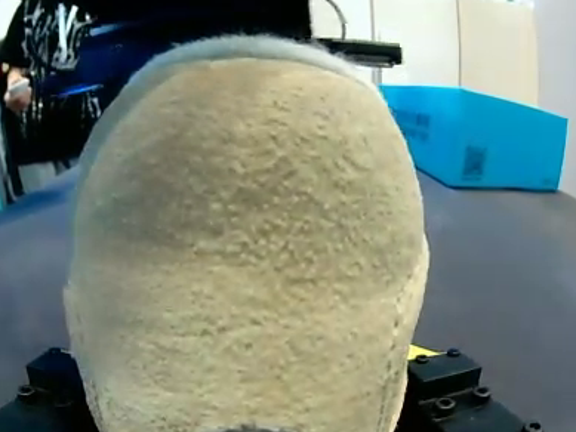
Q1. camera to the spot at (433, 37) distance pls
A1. 1976 millimetres

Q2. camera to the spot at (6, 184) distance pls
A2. 1765 millimetres

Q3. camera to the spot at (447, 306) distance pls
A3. 176 millimetres

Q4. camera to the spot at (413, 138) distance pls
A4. 497 millimetres

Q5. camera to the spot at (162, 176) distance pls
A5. 50 millimetres

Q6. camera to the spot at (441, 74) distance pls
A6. 2105 millimetres

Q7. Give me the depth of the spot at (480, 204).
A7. 352 millimetres

